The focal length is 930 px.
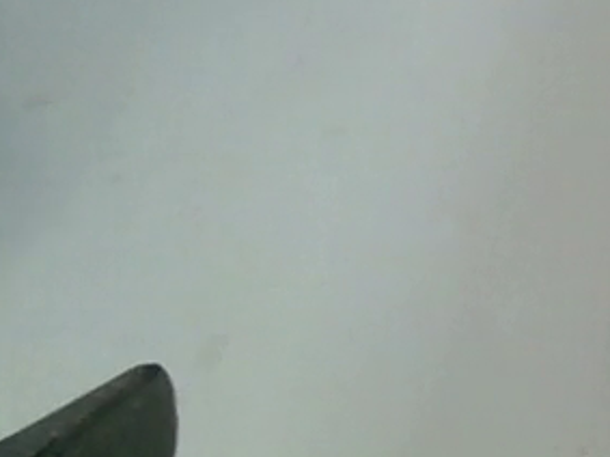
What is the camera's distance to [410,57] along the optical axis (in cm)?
26.7

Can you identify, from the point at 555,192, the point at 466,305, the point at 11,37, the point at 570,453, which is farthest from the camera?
the point at 570,453

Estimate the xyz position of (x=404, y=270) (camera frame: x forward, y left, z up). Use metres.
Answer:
(0.271, -0.030, -0.012)

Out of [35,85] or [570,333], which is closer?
[35,85]

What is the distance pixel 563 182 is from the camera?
346 millimetres

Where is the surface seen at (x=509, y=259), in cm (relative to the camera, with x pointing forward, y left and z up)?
(31.9, -7.2, -1.1)

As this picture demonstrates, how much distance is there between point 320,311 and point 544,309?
0.429 feet

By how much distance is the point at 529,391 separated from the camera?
0.34 meters

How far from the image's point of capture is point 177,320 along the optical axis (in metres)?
0.21

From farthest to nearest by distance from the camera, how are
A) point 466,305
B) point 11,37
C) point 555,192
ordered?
point 555,192 > point 466,305 > point 11,37

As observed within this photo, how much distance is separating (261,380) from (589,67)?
20.4 centimetres

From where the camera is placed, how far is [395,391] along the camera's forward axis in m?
0.27

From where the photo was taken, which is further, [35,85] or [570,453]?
[570,453]

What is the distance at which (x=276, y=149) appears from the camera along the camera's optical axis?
228 millimetres

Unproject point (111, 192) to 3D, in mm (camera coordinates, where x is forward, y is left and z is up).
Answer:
(194, 38, 7)

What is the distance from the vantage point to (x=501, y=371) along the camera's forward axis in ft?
1.05

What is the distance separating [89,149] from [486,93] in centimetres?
15.1

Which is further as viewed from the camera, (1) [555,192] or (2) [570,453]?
(2) [570,453]

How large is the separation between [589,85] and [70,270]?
0.24 meters

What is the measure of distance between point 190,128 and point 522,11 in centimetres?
15.4

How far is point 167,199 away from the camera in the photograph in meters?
0.20

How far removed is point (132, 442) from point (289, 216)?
10.7 centimetres

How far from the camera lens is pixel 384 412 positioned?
0.27 meters
